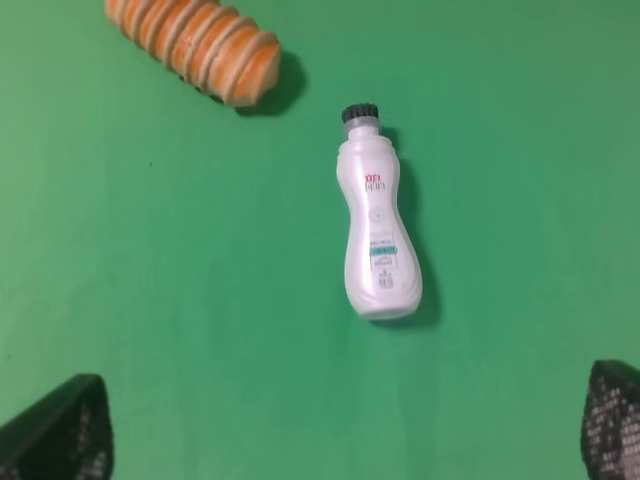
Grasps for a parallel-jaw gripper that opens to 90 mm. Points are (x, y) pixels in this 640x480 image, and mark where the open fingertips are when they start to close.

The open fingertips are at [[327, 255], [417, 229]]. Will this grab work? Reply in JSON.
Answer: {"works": true}

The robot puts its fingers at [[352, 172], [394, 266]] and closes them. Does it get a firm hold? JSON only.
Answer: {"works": false, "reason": "too_narrow"}

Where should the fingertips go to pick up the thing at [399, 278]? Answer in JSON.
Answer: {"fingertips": [[330, 218], [413, 212]]}

